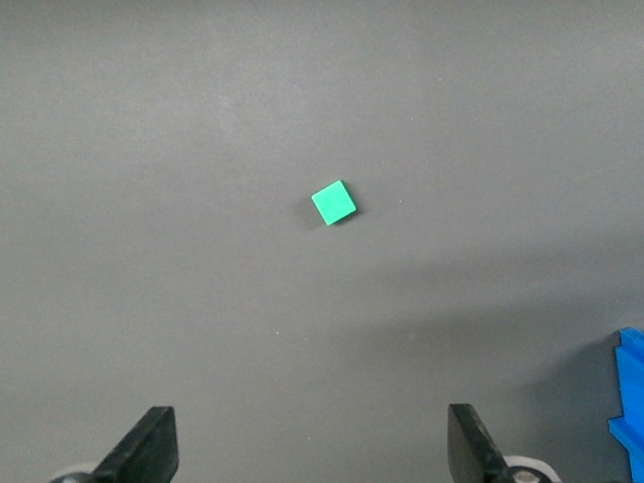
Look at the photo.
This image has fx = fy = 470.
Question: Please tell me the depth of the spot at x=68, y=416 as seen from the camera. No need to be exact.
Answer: ~58 centimeters

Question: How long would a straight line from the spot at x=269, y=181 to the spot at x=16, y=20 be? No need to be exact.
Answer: ~31 centimeters

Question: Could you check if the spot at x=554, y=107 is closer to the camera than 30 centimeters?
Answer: no

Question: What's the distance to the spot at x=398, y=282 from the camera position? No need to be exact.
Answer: ~54 centimeters

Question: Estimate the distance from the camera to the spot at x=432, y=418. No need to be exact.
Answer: ~56 centimeters

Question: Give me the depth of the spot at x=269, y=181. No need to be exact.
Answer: ~53 centimeters

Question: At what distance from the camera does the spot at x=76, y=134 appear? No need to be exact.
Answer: ~53 centimeters

